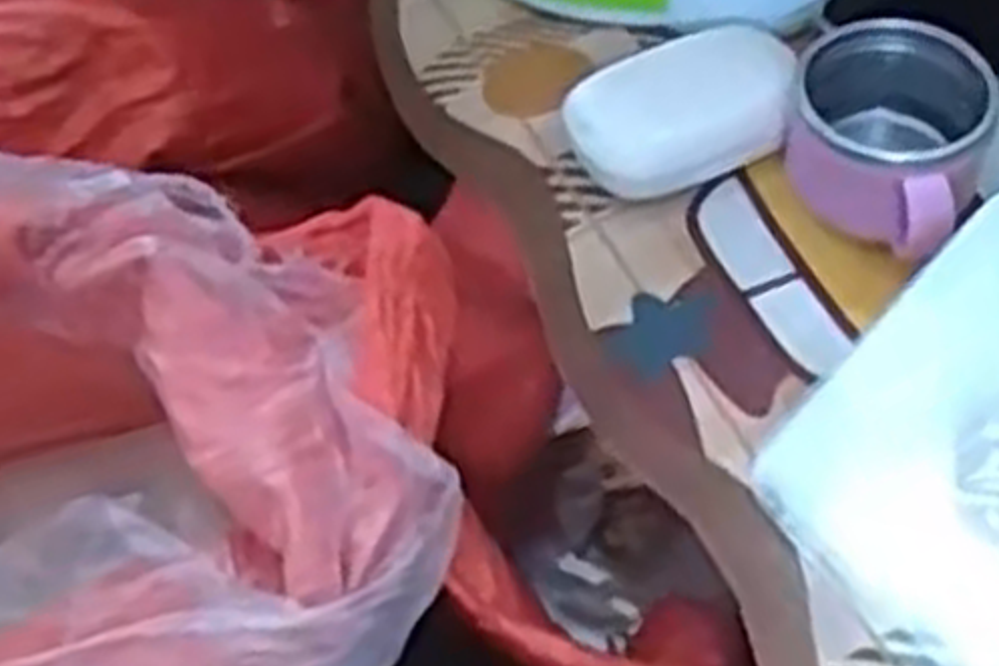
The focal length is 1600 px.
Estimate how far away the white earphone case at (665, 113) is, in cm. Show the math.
Endpoints: (574, 153), (797, 59)
Physical span ≈ 8.8 cm
Span in pixels = √((797 - 574)² + (153 - 59)²) = 242 px
Depth = focal length × physical span / span in pixels = 1600 × 8.8 / 242 = 58.2 cm
